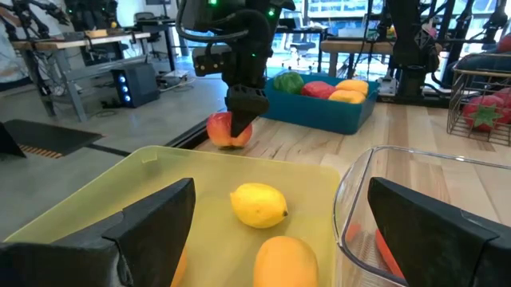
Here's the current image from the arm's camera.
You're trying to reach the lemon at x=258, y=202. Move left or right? Left
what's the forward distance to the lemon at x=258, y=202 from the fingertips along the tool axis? 141 millimetres
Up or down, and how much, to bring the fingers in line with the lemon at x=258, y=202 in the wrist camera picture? Down by 94 millimetres
